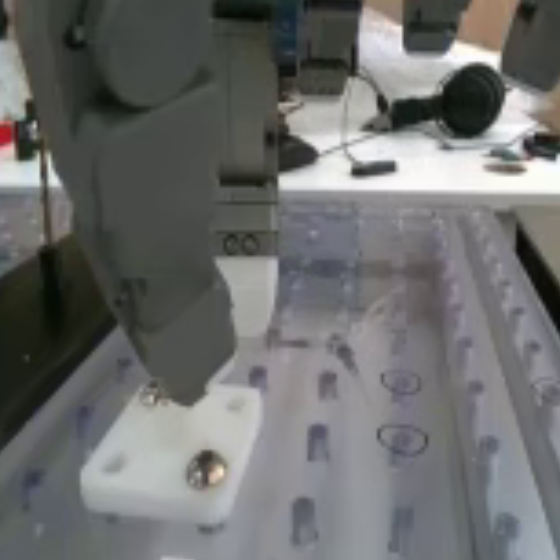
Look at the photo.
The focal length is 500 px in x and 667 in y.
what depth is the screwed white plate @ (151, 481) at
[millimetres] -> 132 mm.
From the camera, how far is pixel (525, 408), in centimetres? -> 15.4 cm.
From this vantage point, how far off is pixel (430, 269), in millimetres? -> 246 mm.
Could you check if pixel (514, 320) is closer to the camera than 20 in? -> Yes.
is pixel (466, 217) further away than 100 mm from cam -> Yes.
